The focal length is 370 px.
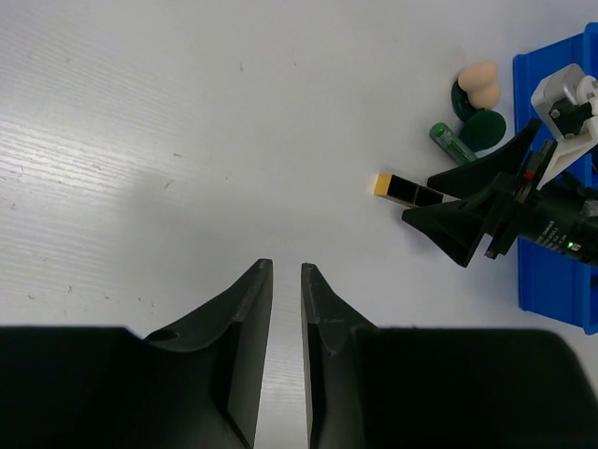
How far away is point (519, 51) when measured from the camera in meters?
0.457

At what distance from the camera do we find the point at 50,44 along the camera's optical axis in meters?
0.265

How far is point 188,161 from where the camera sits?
0.311 m

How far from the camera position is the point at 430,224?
0.356 metres

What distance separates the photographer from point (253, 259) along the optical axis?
341 millimetres

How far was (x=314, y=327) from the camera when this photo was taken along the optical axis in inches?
3.20

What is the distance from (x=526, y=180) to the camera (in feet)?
0.911

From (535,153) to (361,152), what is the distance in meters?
0.154

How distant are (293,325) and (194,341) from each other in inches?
11.99

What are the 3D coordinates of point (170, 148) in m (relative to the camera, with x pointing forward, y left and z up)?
(0.304, 0.107, 0.066)

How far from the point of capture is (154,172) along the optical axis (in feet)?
0.986

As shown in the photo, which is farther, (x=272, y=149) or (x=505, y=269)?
(x=505, y=269)

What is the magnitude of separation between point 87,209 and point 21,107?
8.3 cm

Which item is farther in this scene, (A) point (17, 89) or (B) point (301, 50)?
(B) point (301, 50)

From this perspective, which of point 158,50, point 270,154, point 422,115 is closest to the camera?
point 158,50

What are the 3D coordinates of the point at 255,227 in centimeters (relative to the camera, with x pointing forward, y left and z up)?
(33.9, 4.0, 0.0)

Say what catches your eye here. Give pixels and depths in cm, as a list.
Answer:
- white counter (188, 141): 30.9 cm

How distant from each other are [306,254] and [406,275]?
13.0cm
